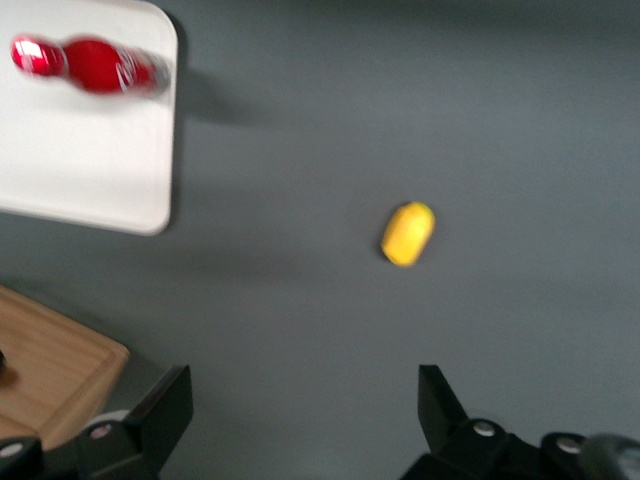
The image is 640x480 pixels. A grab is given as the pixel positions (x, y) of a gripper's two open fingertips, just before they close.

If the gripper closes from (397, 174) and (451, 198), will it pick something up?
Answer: No

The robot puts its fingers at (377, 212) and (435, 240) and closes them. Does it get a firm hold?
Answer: Yes

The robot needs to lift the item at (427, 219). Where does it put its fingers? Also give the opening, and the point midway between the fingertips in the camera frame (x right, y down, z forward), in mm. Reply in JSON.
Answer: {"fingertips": [[376, 222], [431, 241]], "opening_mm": 76, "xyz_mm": [101, -10, 492]}

